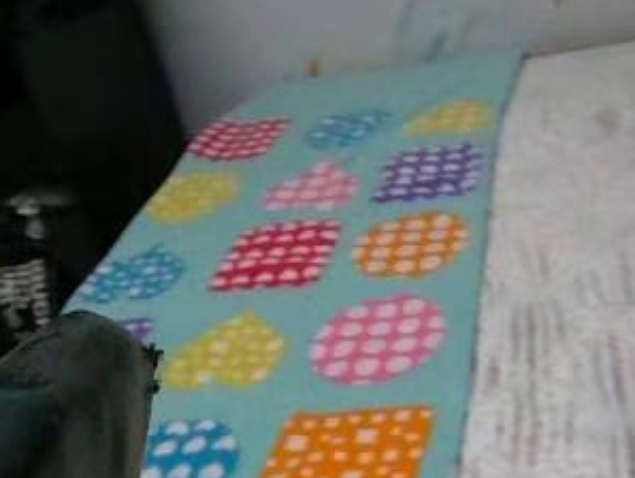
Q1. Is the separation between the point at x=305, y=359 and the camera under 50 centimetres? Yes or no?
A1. No.

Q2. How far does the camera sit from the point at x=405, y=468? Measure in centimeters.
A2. The depth is 62.2 centimetres.

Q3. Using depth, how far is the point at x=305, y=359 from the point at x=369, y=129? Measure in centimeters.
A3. Roughly 49.9 centimetres.

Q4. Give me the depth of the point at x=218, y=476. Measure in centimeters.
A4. About 67.1 centimetres from the camera.

